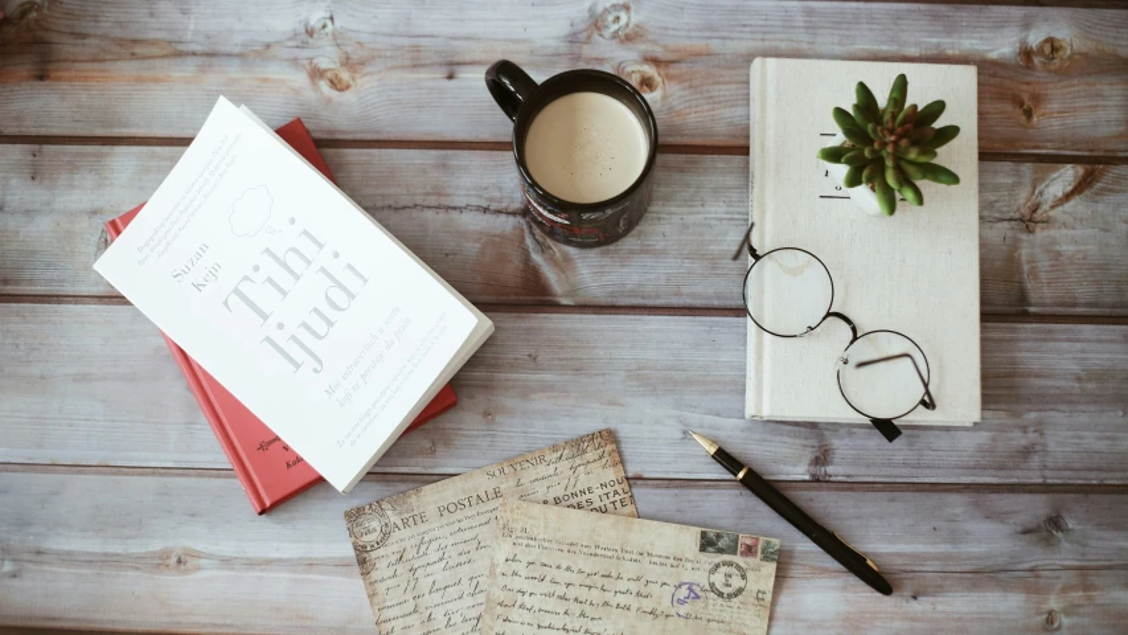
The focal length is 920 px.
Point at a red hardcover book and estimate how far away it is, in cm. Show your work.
Location: (238, 421)
Opposite edges: (270, 508), (278, 130)
Apparent size = √((278 − 270)² + (508 − 130)²) = 378 px
Actual size ≈ 21.1 cm
Distance = focal length × actual size ÷ apparent size = 920 × 21.1 ÷ 378 = 51.4 cm
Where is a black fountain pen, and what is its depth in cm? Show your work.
Location: (800, 517)
Opposite edges: (689, 433), (890, 592)
Apparent size = √((890 − 689)² + (592 − 433)²) = 256 px
Actual size ≈ 14.2 cm
Distance = focal length × actual size ÷ apparent size = 920 × 14.2 ÷ 256 = 51.0 cm
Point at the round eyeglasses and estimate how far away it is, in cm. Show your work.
Location: (862, 361)
Opposite edges: (741, 245), (934, 409)
Apparent size = √((934 − 741)² + (409 − 245)²) = 253 px
Actual size ≈ 13.9 cm
Distance = focal length × actual size ÷ apparent size = 920 × 13.9 ÷ 253 = 50.5 cm
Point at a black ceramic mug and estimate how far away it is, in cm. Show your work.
Location: (536, 195)
Opposite edges: (507, 60), (616, 240)
Apparent size = √((616 − 507)² + (240 − 60)²) = 210 px
Actual size ≈ 10.7 cm
Distance = focal length × actual size ÷ apparent size = 920 × 10.7 ÷ 210 = 46.9 cm
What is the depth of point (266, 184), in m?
0.499
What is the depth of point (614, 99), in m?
0.481
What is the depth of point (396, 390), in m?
0.489
